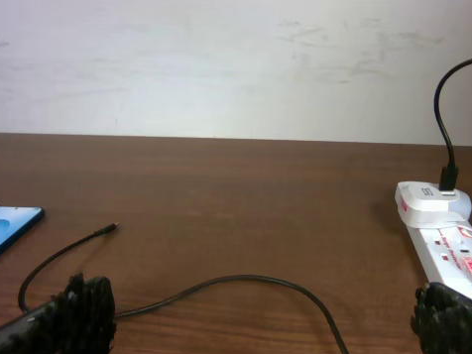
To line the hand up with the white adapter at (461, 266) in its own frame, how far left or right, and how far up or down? 7.1 in right / 5.2 in down
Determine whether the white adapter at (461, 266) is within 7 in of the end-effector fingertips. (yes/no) No
